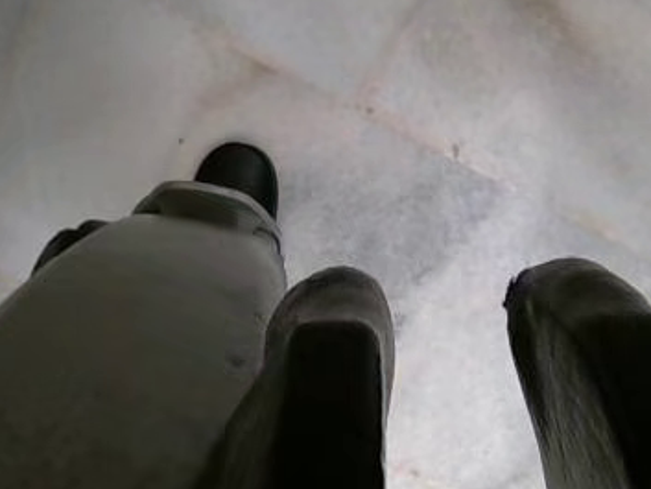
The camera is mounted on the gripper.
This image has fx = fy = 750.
The spot at pixel (x=489, y=233) appears at a camera distance of 24.8 in.
Looking through the camera, the spot at pixel (x=557, y=166) is about 24.6 in away.
In camera coordinates, the spot at pixel (x=332, y=143) has a depth of 24.1 in.
In this image, the depth of the spot at pixel (x=43, y=203) is roughly 24.1 in.
The distance of the spot at pixel (x=489, y=233) from the spot at pixel (x=48, y=13) is about 15.9 in.
The estimated distance from the spot at pixel (x=480, y=178) to the spot at pixel (x=43, y=203) is 14.3 in.
